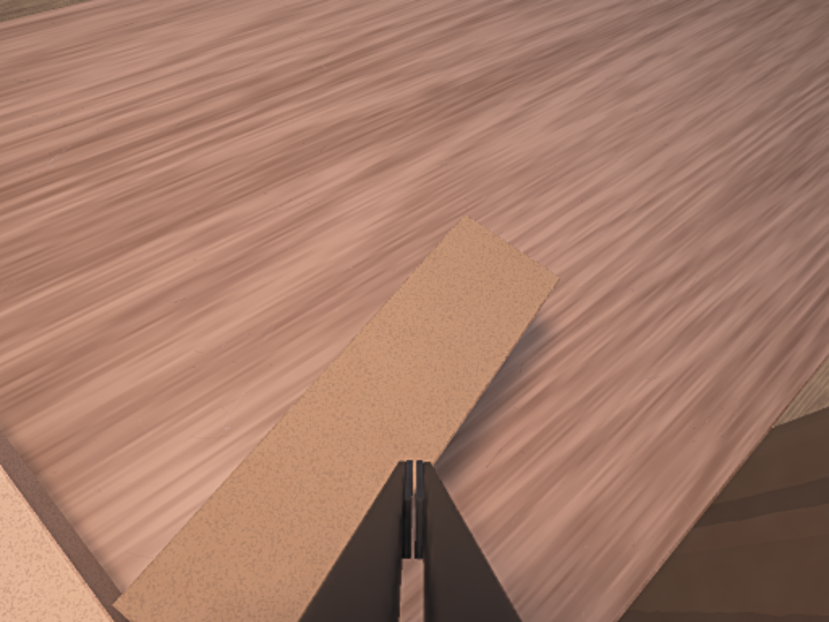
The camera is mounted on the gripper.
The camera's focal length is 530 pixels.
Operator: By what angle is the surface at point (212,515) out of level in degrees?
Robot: 0
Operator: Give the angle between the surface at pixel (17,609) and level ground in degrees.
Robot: 0
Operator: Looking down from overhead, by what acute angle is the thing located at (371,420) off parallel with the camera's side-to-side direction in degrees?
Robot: 55
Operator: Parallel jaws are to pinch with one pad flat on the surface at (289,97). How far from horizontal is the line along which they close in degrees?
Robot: 90
